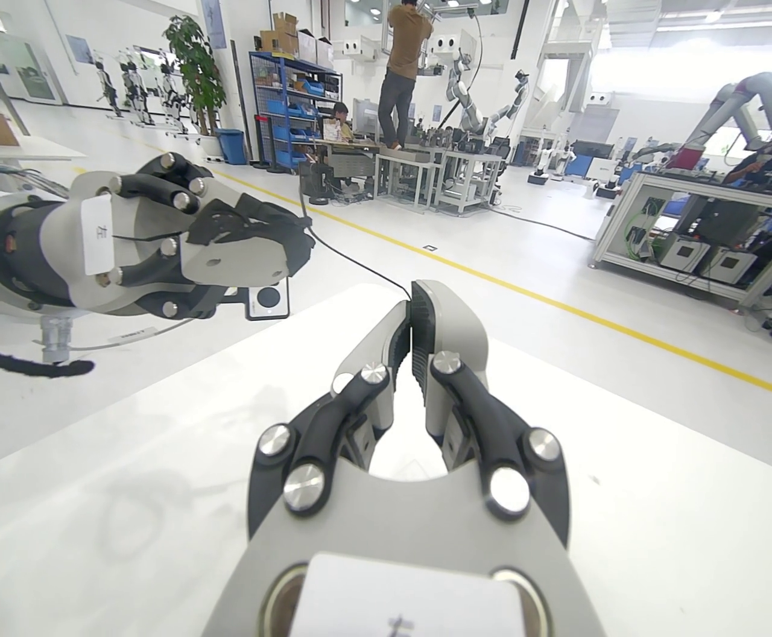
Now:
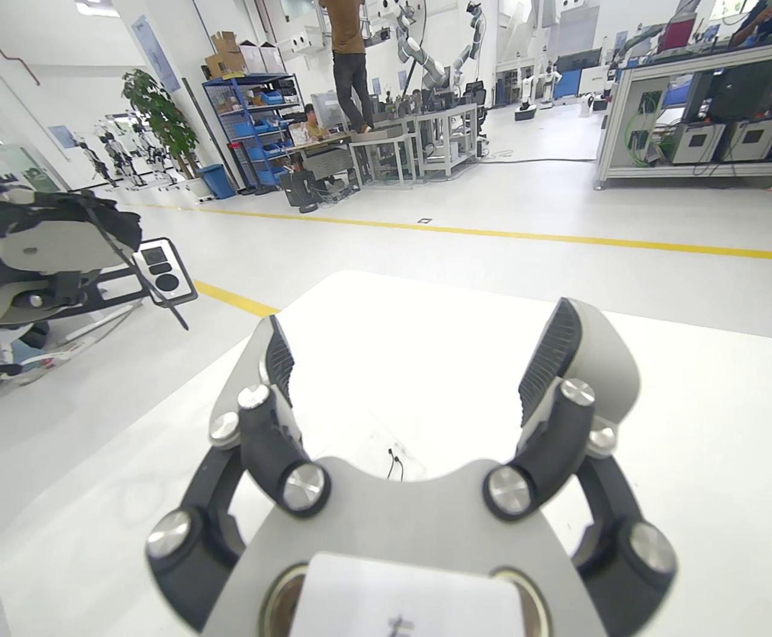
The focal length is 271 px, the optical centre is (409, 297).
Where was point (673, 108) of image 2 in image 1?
[668, 217]
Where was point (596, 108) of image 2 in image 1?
[598, 194]
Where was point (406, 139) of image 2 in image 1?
[431, 168]
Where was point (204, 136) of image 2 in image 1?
[233, 100]
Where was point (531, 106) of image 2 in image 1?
[544, 174]
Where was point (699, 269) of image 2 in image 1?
[669, 367]
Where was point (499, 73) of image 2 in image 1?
[522, 136]
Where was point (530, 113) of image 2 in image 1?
[542, 179]
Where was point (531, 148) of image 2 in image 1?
[537, 211]
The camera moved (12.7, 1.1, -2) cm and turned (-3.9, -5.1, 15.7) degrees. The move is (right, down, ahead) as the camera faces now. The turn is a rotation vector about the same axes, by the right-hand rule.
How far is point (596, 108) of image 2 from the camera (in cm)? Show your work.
In image 1: (598, 194)
Lens distortion: small
Without the rotation = (598, 194) rotated by (3.9, 5.1, -15.7) degrees = (602, 108)
Shift in x = 602 - 596 = 6 px, too small to triangulate
Estimated depth ~ 514.7 cm
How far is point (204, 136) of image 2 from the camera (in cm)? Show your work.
In image 1: (233, 100)
Lens distortion: small
Without the rotation = (233, 100) rotated by (3.9, 5.1, -15.7) degrees = (211, 136)
Shift in x = 211 - 204 = 7 px, too small to triangulate
Estimated depth ~ 421.8 cm
